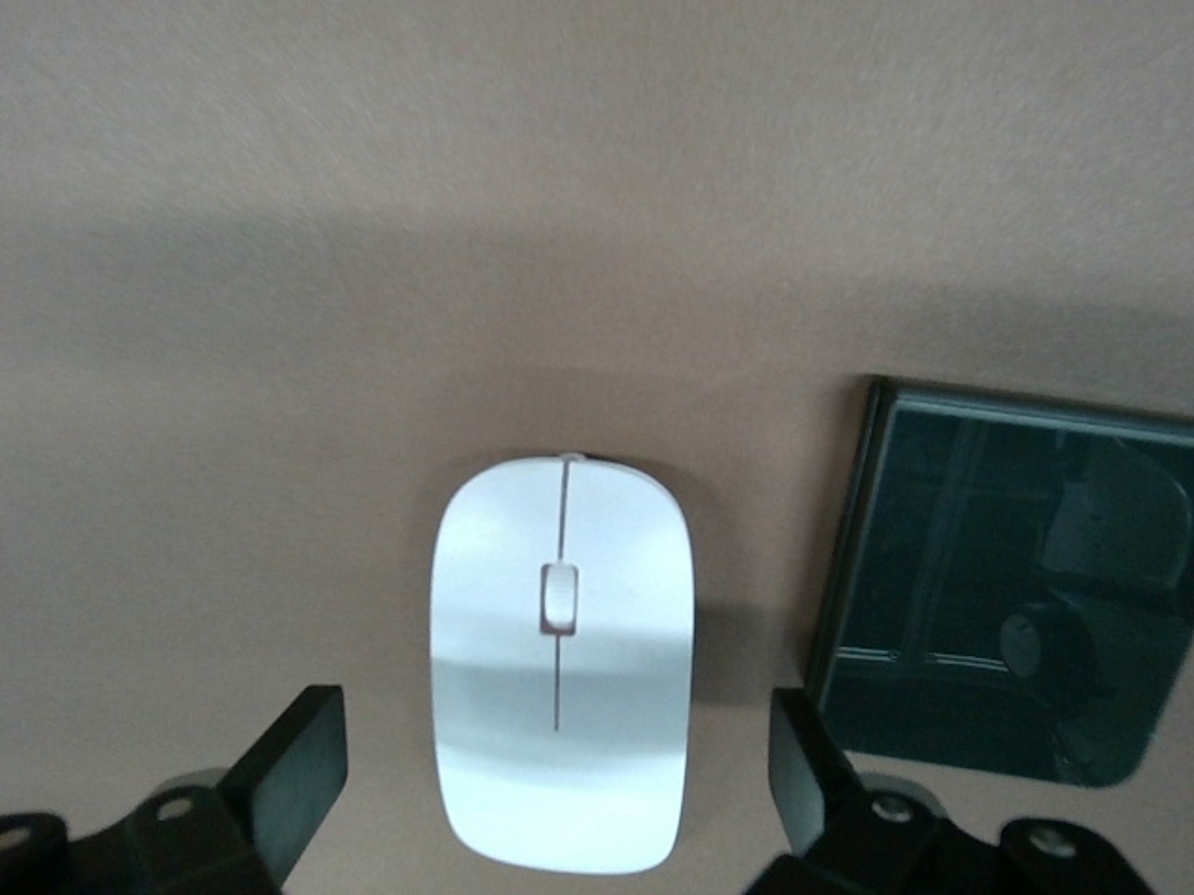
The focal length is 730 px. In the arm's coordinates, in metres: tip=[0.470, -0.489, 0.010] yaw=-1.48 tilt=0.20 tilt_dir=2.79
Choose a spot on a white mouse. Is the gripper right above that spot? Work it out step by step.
White mouse: pixel (560, 664)
Where the gripper would land: (557, 728)
Gap right in the image ~ 0.002 m
Gap up in the image ~ 0.021 m
Image right, in the arm's axes = (cos(yaw), sin(yaw)) = (cos(-1.48), sin(-1.48)) = (0.091, -0.996)
Image up, in the arm's axes = (-sin(yaw), cos(yaw)) = (0.996, 0.091)
Move = gap right * image right + gap up * image up = 0.002 * (0.091, -0.996) + 0.021 * (0.996, 0.091) = (0.021, 0.000) m
New position = tip + move = (0.470, -0.489) + (0.021, 0.000) = (0.491, -0.489) m
Distance to move = sqrt(0.021**2 + 0.000**2) = 0.021 m
Lined up (within 0.02 m)? 0.021 >= 0.02, so no
